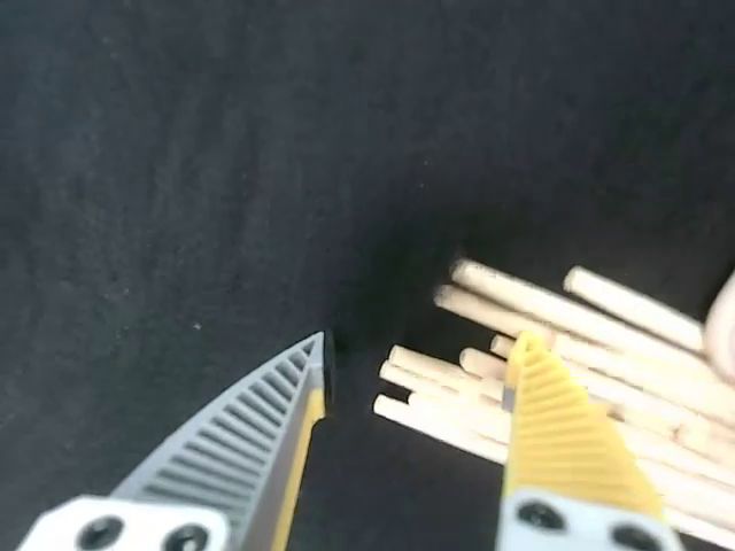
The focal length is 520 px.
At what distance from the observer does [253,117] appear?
9.7cm

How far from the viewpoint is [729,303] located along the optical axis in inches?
4.36

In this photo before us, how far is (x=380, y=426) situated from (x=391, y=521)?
40mm

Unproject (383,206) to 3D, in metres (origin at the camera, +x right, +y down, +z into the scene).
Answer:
(0.006, -0.013, 0.105)

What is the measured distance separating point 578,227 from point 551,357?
30 mm

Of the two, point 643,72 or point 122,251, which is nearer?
point 643,72

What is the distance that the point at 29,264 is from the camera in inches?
4.51

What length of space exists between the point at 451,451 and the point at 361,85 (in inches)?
3.81

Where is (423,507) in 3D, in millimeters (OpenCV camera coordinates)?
(20, 69, 152)

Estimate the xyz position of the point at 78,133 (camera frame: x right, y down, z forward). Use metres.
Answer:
(-0.052, -0.026, 0.099)

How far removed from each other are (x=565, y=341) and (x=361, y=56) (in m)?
0.075

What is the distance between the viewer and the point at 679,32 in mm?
87

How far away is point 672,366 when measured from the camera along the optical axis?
120 mm

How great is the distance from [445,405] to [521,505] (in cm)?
5.6

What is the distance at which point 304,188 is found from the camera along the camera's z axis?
0.103 metres

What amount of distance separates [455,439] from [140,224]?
0.092 metres

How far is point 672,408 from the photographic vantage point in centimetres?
12.5

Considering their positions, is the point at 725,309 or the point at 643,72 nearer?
the point at 643,72

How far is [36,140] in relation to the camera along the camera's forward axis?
0.329ft

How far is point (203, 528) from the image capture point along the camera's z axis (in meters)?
0.071
